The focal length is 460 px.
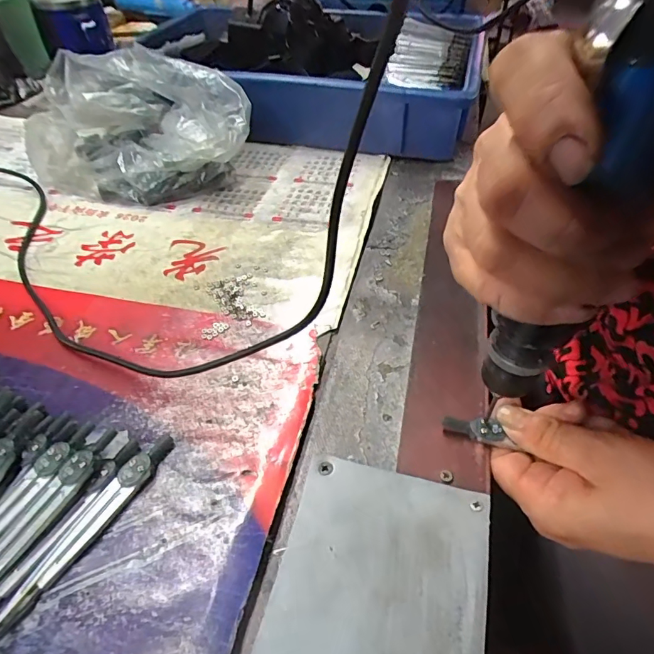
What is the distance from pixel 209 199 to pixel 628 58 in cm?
39.1

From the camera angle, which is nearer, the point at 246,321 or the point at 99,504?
the point at 99,504

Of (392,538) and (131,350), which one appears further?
(131,350)

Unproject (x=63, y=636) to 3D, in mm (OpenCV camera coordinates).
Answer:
(-119, 139, 206)

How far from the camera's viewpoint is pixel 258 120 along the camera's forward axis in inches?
19.04

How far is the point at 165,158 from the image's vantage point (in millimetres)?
425

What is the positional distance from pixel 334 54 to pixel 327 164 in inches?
8.89

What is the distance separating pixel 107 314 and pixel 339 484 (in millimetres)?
223

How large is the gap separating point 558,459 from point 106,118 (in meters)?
0.501

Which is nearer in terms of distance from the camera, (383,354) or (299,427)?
(299,427)

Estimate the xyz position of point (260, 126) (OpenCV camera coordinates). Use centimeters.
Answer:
(-7.2, -21.6, 49.1)

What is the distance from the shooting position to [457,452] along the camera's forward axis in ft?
0.854

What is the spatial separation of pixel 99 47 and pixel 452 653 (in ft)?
2.400

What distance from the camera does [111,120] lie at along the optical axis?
46.6 centimetres

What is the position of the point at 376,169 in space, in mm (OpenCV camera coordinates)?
(53, -167, 483)

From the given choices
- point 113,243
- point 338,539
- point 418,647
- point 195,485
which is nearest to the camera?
point 418,647

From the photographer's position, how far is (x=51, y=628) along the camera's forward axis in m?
0.208

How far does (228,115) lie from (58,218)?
0.621 feet

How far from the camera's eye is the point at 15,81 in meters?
0.612

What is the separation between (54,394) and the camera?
11.73 inches

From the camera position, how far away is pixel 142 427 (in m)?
0.280

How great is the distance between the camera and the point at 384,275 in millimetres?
369

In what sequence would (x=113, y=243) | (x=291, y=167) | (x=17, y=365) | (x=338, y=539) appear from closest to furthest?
(x=338, y=539)
(x=17, y=365)
(x=113, y=243)
(x=291, y=167)
